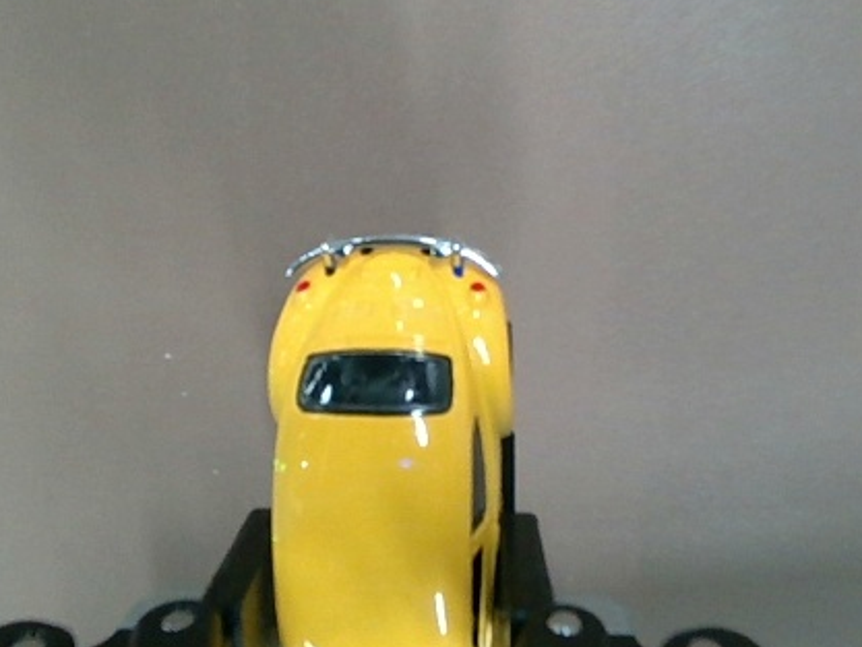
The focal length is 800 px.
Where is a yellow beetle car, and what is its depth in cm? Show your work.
Location: (391, 377)
Edges: (273, 498), (509, 498)
Size in pixels = 509 − 273 = 236 px
Real size ≈ 4.2 cm
Distance = focal length × real size ÷ size in pixels = 800 × 4.2 ÷ 236 = 14.2 cm
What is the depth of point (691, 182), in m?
0.214
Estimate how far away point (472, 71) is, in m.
0.215
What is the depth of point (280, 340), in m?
0.148
